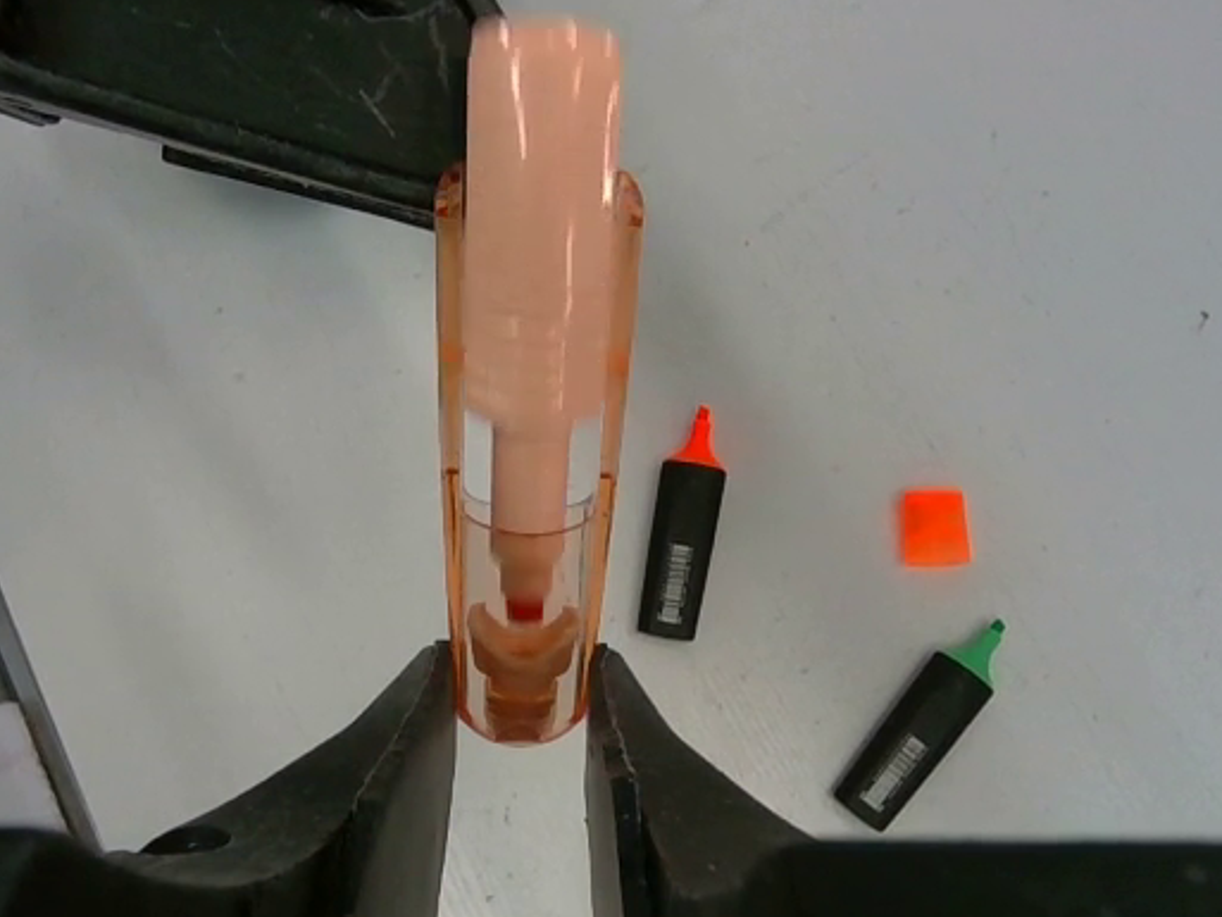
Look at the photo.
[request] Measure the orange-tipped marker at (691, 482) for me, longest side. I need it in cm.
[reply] 10.2 cm
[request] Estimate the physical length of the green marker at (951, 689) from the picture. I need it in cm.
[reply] 9.9 cm
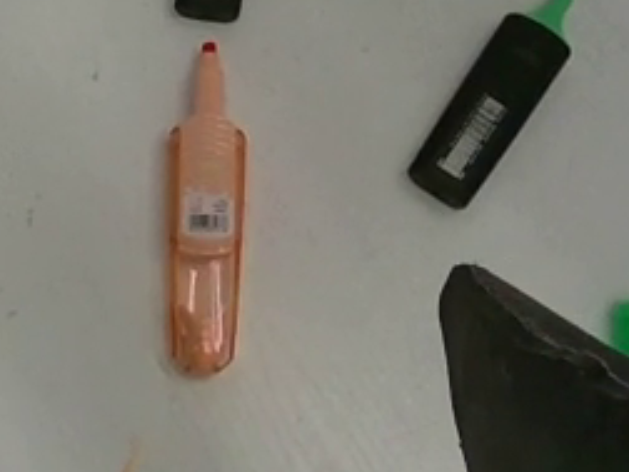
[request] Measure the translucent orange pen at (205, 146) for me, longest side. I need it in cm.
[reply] 11.8 cm
